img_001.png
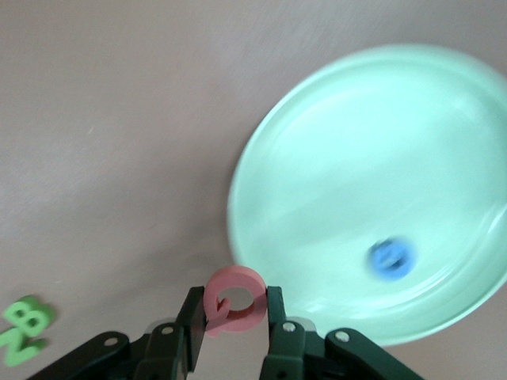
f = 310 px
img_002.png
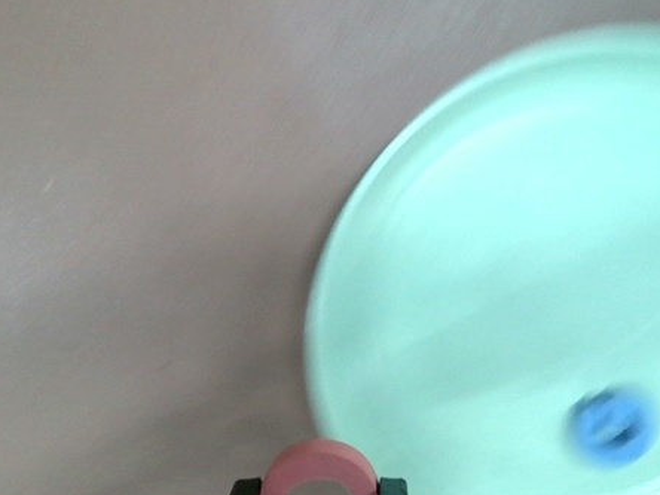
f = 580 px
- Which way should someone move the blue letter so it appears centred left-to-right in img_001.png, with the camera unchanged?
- left
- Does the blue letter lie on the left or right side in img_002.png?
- right
